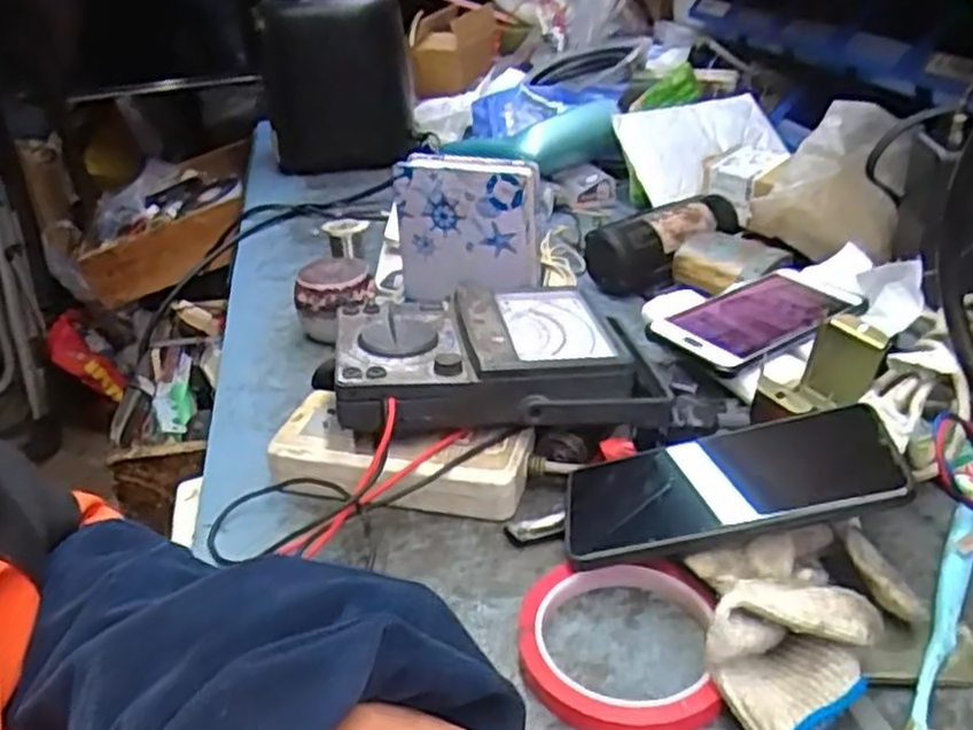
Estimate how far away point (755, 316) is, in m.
0.590
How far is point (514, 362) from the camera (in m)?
0.485
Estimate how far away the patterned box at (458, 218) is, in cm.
58.0
